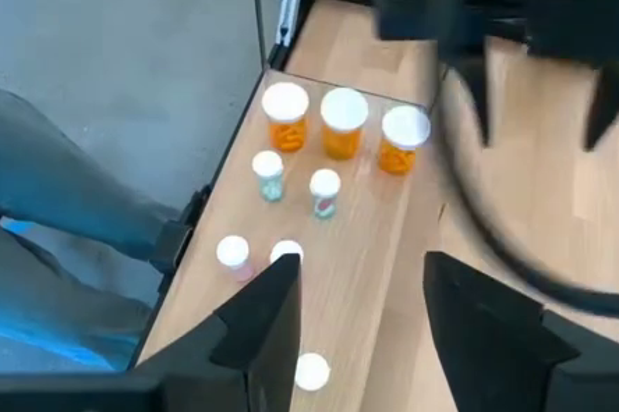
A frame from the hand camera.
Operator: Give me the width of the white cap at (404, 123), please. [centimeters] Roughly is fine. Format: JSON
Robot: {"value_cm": 5}
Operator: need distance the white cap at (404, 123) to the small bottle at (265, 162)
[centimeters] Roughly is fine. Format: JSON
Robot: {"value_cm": 14}
